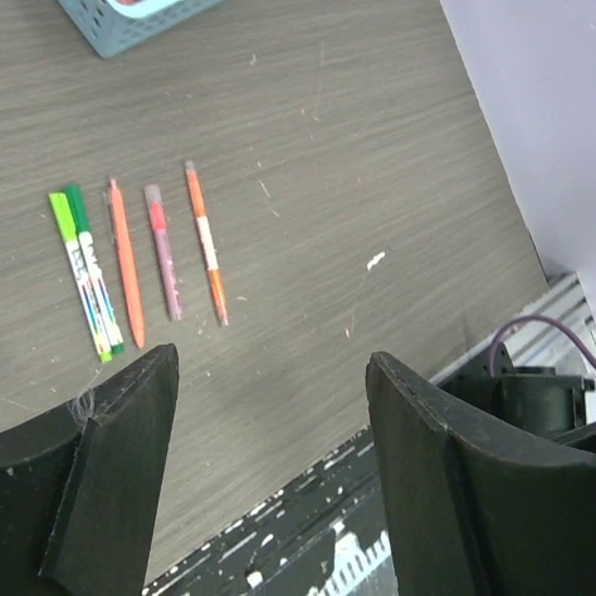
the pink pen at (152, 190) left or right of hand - left
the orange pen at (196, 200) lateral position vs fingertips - 3 in left
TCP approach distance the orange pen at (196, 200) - 11 in
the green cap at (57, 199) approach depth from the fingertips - 9 in
